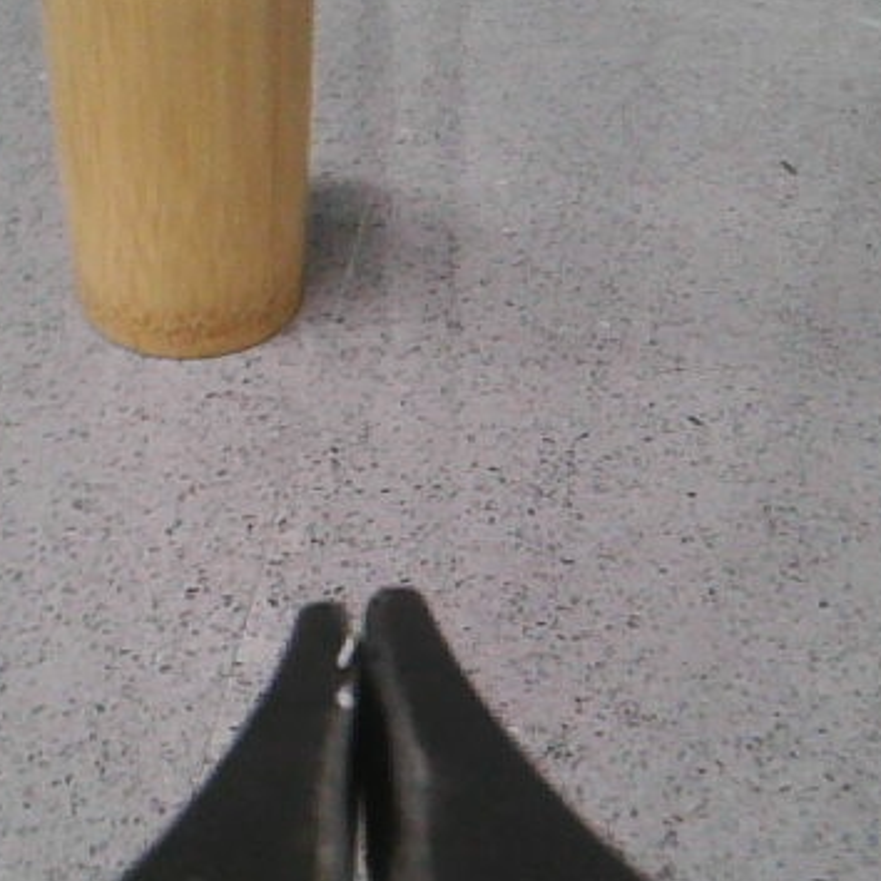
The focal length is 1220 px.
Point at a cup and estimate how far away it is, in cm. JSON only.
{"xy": [192, 8], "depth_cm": 32.0}
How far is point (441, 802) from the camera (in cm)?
7.8
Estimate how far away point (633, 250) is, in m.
0.462
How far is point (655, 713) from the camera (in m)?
0.307
